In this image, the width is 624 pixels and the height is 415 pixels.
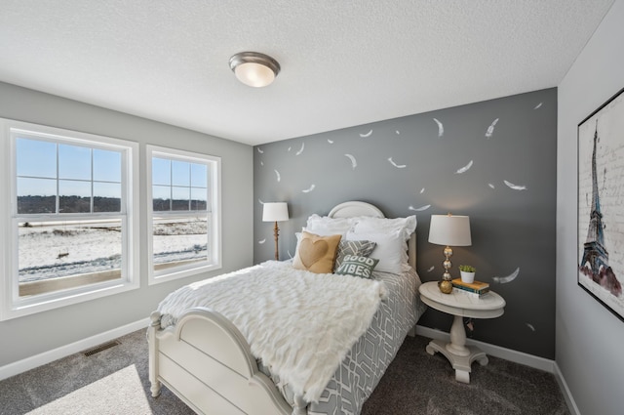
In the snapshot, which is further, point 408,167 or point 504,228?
point 408,167

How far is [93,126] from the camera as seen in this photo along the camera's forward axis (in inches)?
103

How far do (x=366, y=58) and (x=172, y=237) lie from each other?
3.14m

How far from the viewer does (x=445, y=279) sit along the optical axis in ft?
7.59

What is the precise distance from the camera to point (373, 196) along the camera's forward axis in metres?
3.16

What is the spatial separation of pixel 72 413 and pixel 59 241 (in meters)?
1.57

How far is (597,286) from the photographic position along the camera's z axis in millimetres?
1387

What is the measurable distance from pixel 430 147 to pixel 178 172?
3.22 meters

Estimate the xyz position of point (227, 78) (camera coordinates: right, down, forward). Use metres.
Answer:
(-0.69, -1.06, 2.07)

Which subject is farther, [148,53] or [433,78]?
[433,78]

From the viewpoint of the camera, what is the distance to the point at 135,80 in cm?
209

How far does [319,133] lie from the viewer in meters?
3.64

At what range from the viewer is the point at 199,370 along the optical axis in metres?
1.59

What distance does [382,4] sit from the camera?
1.32 m

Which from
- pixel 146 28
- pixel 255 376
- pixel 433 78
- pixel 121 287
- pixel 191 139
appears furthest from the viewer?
pixel 191 139

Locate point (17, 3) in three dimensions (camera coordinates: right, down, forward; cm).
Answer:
(-152, -105, 130)

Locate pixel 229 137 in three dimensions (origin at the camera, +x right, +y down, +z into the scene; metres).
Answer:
(-1.24, -1.06, 3.80)

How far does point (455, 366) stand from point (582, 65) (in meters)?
2.38

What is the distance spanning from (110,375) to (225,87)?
8.69 ft

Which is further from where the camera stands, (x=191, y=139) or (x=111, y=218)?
(x=191, y=139)

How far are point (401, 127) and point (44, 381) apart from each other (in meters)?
4.11

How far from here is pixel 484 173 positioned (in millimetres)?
2488

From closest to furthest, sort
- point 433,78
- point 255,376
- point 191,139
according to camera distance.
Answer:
point 255,376
point 433,78
point 191,139
